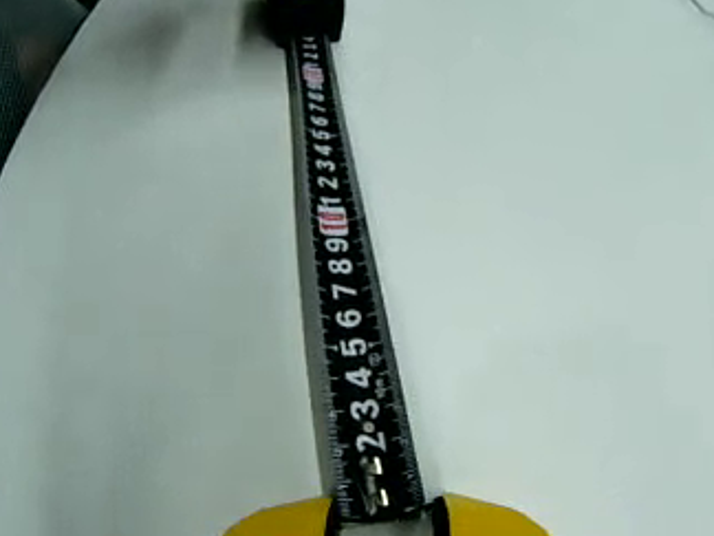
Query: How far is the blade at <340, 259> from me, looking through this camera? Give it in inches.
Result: 6.4 in
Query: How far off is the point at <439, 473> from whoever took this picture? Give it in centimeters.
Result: 13.2 cm
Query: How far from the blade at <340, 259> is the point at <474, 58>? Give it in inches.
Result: 6.2 in
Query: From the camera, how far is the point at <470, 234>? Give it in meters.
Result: 0.177 m
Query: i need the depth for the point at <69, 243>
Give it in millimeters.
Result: 181 mm
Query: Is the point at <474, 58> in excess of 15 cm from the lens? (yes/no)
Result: Yes
